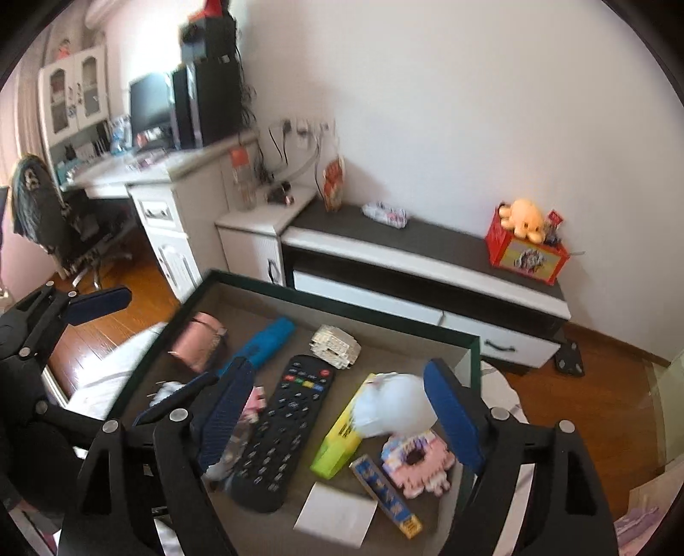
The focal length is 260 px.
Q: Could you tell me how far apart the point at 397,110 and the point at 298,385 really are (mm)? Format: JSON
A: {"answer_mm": 1011}
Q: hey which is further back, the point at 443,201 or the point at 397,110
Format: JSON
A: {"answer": "point at 443,201"}
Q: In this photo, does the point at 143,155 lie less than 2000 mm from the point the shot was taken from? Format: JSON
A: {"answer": true}
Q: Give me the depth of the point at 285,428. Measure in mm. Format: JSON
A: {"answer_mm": 187}
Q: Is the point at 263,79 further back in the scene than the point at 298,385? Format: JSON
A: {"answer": true}
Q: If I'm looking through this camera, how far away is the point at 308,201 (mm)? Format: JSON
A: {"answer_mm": 1096}
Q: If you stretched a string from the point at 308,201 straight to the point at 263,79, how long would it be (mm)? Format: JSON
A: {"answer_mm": 623}
